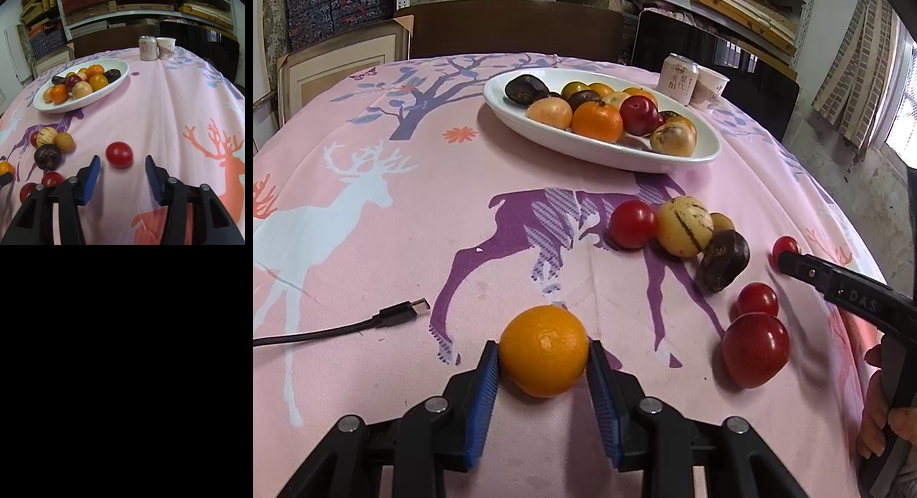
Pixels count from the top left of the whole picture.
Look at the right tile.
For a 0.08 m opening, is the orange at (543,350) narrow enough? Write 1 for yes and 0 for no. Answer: 1
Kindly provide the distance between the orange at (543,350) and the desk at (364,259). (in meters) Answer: about 0.122 m
